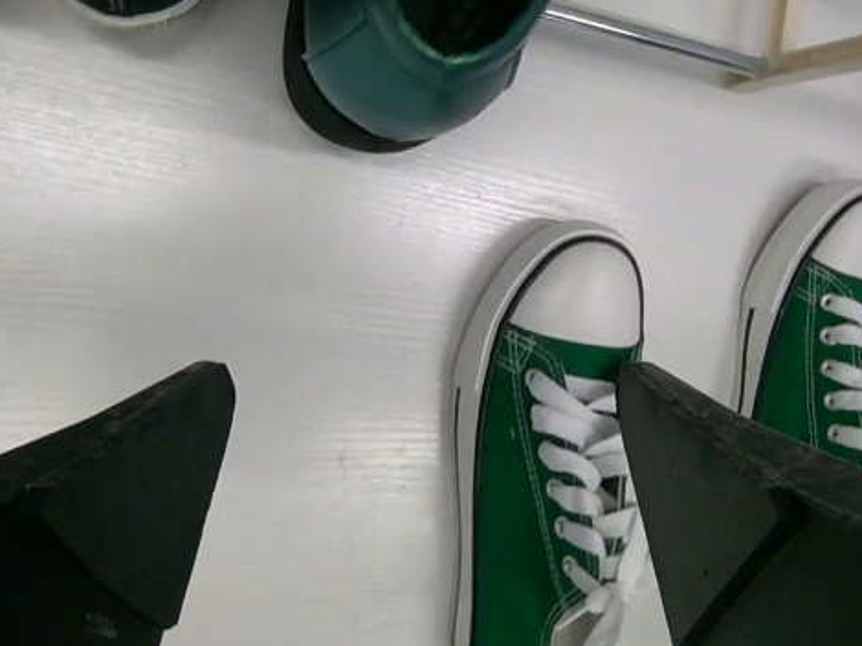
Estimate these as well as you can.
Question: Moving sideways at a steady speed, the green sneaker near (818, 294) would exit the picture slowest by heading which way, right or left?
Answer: Left

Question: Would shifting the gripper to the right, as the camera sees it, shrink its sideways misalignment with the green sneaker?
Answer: Yes

